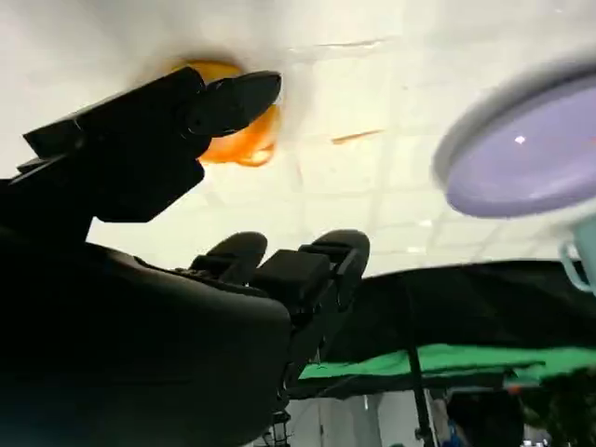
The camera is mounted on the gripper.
<question>Please determine how far apart the surface at (279, 170) and the surface at (52, 101) are. I need it in millimetres. A rough figure will do.</question>
<answer>181</answer>
<question>Which sits in front relative to the camera, the surface at (299, 105) or the surface at (279, 170)?</question>
<answer>surface at (299, 105)</answer>
<question>nearer the camera? the surface at (52, 101) or the surface at (532, 345)</question>
<answer>surface at (52, 101)</answer>
<question>Estimate how far from the lens the surface at (471, 409) is. I need it in millimetres. A rough figure will do.</question>
<answer>2993</answer>
<question>Taking 400mm as the threshold, is the surface at (317, 24) beyond it from the camera?</question>
<answer>no</answer>
<question>Would the surface at (577, 331) be more than 380mm from the camera in this shot?</question>
<answer>yes</answer>
<question>Estimate, in the real 3D scene, the distance from the surface at (299, 105) to the surface at (532, 345). I need it in millimetres. A rough figure will do.</question>
<answer>921</answer>
